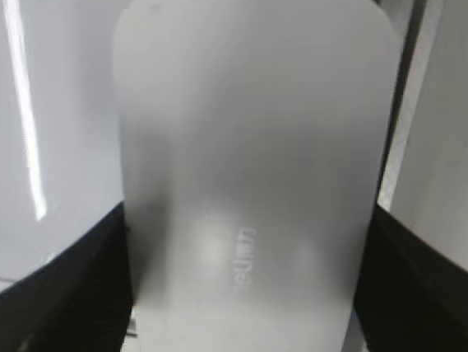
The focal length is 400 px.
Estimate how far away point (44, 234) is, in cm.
16.0
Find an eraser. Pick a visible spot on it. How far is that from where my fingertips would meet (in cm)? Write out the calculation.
Where the fingertips would meet: pixel (243, 223), depth ≈ 12.1 cm
Eraser: pixel (253, 121), depth ≈ 8.9 cm
Forward = object depth − fingertip depth = 8.9 − 12.1 = -3.2 cm
Right of the fingertips ≈ 0.3 cm
Down from the fingertips ≈ -2.9 cm
Total distance = √(forward² + right² + down²) = √((-3.2)² + 0.3² + (-2.9)²) = 4.3 cm
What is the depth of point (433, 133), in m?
0.134
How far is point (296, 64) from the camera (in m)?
0.086
